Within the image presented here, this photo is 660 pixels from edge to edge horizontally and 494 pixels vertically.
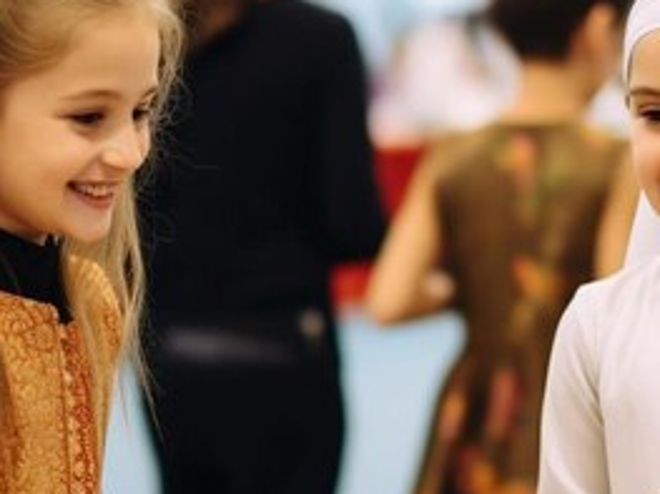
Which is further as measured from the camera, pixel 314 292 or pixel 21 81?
pixel 314 292

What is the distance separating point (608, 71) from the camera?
385 cm

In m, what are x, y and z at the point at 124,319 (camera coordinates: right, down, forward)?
(-0.21, 0.08, 2.18)

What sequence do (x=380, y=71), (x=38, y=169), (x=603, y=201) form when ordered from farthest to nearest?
1. (x=380, y=71)
2. (x=603, y=201)
3. (x=38, y=169)

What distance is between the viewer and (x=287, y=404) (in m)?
3.90

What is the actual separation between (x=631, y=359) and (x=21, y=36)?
67 centimetres

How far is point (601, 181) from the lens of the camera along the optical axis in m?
3.74

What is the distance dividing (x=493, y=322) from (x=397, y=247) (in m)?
0.24

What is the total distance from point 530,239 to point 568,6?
427mm

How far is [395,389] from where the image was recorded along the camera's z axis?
9.65 meters

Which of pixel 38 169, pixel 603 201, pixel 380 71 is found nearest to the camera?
pixel 38 169

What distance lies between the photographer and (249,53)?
384 cm

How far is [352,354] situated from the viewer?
1079cm

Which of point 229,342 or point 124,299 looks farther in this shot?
point 229,342

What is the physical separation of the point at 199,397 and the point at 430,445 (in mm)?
444

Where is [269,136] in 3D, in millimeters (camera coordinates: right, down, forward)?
(-109, -201, 3848)

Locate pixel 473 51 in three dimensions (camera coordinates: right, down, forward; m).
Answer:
(0.93, -1.28, 13.71)

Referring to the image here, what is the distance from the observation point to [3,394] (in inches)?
77.1

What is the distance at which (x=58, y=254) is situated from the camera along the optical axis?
6.84 ft

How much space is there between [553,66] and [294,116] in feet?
1.58

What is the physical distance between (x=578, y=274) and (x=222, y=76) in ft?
2.42

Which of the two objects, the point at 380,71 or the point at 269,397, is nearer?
the point at 269,397

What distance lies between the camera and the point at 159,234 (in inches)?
153
